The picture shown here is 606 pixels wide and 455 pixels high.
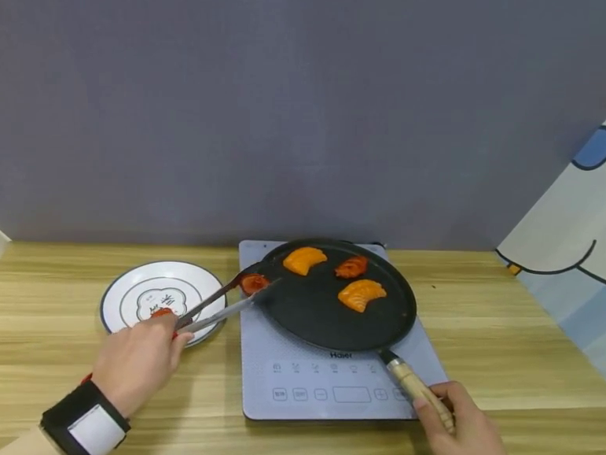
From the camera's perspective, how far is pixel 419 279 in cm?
75.6

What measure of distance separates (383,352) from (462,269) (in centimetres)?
38.1

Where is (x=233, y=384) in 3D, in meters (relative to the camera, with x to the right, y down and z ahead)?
(-0.095, 0.241, 0.487)

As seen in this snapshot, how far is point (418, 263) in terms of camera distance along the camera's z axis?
2.585ft

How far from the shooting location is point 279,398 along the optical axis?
0.45 meters

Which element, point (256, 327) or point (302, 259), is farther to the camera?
point (302, 259)

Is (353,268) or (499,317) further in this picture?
(499,317)

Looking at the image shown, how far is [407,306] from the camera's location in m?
0.61

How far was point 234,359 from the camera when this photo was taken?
525 millimetres

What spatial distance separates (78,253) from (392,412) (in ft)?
1.95

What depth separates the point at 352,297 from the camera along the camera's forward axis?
0.58 metres

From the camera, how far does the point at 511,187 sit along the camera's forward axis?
745mm

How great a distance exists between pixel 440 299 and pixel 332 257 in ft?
0.74

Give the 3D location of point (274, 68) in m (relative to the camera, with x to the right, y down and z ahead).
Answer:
(-0.039, -0.233, 0.495)

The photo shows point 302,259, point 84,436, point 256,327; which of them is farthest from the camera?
point 302,259

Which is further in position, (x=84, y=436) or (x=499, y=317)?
(x=499, y=317)

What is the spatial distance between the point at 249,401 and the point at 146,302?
0.25 m

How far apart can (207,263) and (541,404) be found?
22.43 inches

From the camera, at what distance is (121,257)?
66.4cm

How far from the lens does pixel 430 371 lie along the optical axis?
1.715ft

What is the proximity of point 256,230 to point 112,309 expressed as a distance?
295 millimetres

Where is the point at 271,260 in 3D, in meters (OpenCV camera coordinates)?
(-0.054, 0.062, 0.629)

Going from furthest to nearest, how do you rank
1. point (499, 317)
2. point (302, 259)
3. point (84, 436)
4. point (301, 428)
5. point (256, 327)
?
1. point (499, 317)
2. point (302, 259)
3. point (256, 327)
4. point (301, 428)
5. point (84, 436)
